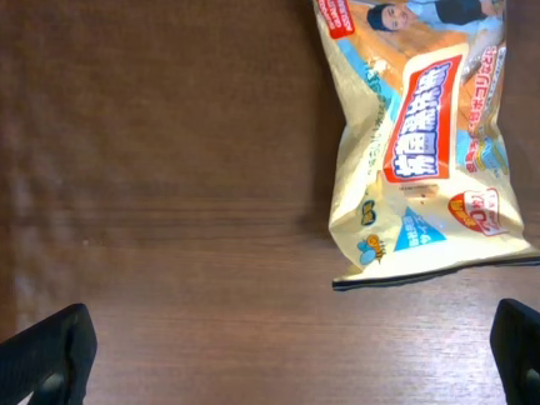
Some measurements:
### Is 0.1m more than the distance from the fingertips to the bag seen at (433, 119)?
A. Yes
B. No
B

